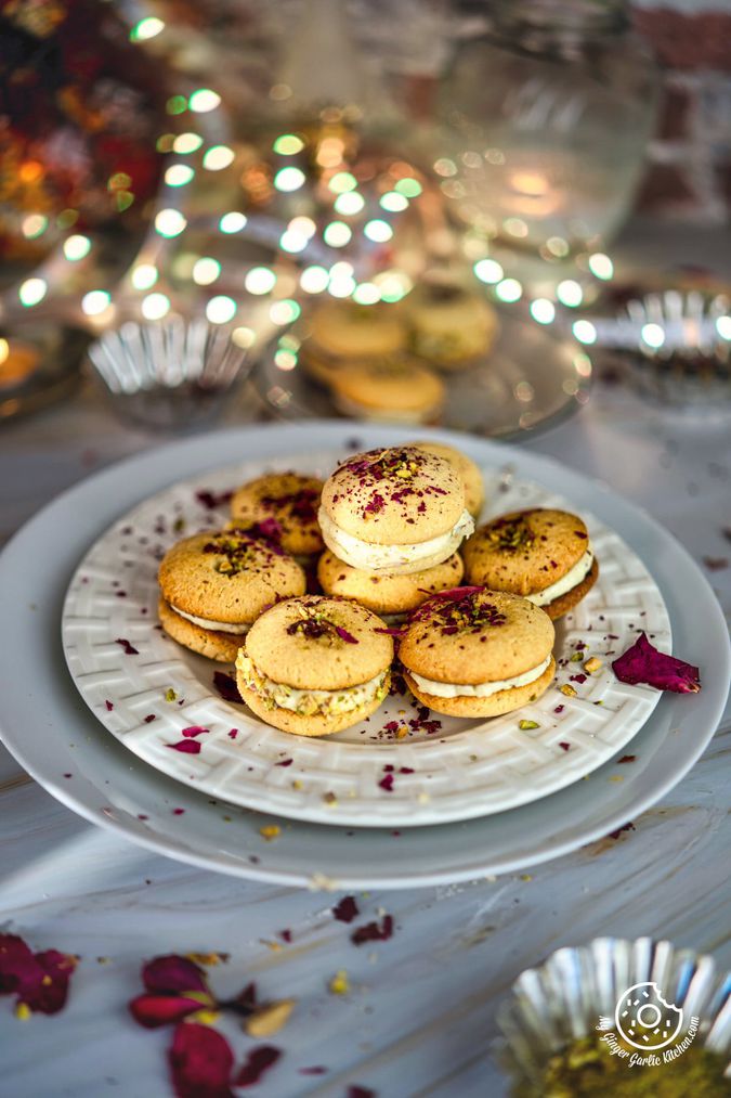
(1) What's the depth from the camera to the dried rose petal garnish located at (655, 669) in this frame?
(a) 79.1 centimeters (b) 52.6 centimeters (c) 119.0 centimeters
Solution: (b) 52.6 centimeters
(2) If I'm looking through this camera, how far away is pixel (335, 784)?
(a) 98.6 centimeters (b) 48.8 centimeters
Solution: (b) 48.8 centimeters
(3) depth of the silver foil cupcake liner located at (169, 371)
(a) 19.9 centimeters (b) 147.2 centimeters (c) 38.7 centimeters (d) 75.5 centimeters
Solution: (d) 75.5 centimeters
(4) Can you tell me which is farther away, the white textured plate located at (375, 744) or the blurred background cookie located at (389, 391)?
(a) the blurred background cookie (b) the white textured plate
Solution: (a) the blurred background cookie
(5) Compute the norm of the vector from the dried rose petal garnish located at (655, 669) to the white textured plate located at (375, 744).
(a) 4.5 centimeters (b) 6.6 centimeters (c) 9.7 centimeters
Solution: (c) 9.7 centimeters
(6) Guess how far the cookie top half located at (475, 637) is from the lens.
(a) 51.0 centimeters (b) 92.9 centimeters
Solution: (a) 51.0 centimeters
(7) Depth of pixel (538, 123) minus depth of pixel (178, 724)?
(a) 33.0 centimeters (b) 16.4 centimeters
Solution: (a) 33.0 centimeters
